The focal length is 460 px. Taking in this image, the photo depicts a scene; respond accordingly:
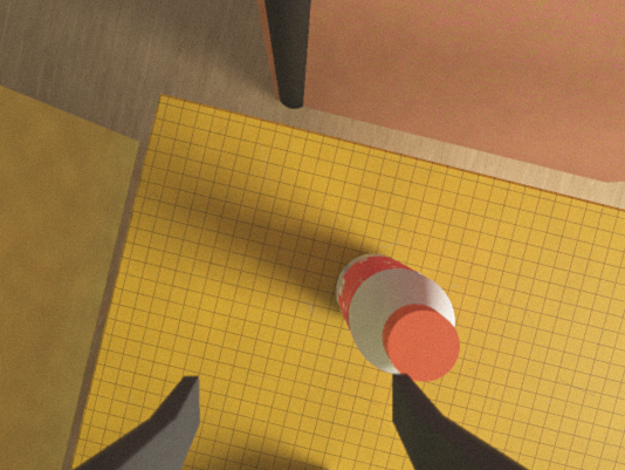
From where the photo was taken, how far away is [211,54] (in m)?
1.18

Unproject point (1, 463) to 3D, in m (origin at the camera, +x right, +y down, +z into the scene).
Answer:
(-0.616, 0.451, 0.899)

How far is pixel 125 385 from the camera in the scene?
0.32 meters

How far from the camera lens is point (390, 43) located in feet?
2.13

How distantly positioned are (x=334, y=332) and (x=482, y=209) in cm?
13.1

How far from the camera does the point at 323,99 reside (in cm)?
106.1

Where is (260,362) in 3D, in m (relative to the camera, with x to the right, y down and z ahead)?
(-0.036, 0.087, 0.318)

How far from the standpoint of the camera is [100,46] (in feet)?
3.81

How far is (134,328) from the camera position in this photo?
313mm

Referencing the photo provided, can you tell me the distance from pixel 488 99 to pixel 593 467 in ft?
2.01

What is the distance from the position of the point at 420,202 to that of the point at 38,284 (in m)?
0.81

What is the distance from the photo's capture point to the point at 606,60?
552mm

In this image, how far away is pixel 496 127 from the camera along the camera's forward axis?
0.95 m
